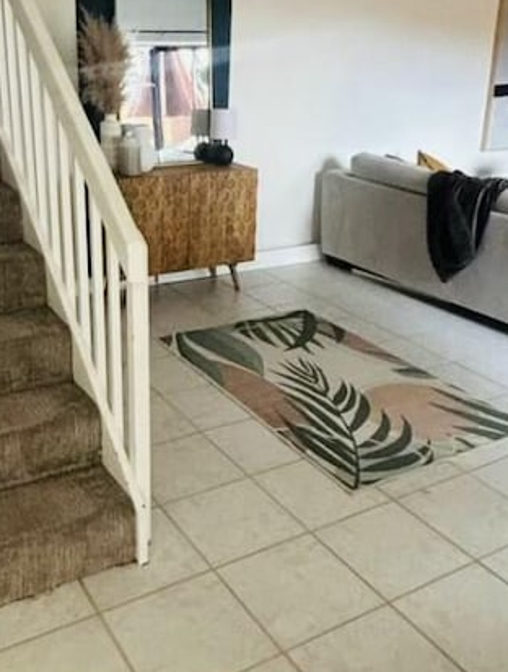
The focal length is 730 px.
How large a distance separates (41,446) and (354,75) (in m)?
3.75

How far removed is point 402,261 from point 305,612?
9.28ft

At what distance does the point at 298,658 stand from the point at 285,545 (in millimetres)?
426

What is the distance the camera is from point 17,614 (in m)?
1.93

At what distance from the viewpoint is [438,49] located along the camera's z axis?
530 cm

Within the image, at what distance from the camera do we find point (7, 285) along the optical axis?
8.08 feet

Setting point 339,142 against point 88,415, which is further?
point 339,142

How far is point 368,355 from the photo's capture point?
367cm

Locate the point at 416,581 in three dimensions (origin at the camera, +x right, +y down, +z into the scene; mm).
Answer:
(452, 686, 2139)

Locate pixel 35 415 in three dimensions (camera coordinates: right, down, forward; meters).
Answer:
(-0.66, 0.24, 2.19)

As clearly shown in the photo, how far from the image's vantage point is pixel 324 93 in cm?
487

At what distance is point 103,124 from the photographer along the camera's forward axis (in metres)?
3.82

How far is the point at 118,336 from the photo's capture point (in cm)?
200

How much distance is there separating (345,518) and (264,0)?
3.32 metres

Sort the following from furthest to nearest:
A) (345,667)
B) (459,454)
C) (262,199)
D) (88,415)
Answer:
(262,199) > (459,454) > (88,415) > (345,667)

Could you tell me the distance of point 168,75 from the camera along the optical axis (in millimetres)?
4132

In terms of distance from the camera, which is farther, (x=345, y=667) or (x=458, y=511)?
(x=458, y=511)

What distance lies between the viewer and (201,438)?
281 cm

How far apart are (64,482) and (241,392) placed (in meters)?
1.14

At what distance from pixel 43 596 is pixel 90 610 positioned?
0.14m

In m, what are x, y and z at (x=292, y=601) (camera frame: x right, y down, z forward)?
(0.10, 0.71, 2.03)

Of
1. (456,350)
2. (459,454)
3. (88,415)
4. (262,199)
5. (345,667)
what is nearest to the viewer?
(345,667)

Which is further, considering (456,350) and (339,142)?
(339,142)
